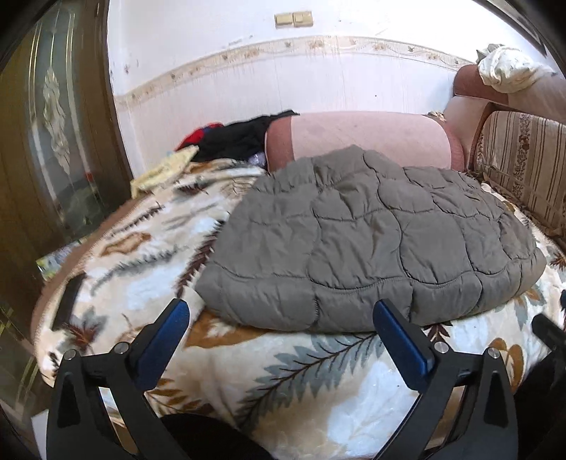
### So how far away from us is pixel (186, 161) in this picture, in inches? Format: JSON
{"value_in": 31.1}

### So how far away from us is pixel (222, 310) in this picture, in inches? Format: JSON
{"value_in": 8.6}

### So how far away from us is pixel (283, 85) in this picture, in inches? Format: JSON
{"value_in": 32.2}

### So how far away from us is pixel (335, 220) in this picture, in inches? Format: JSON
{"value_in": 10.1}

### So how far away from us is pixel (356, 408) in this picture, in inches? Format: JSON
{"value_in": 6.1}

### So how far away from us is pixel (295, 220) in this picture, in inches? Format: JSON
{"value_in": 10.7}

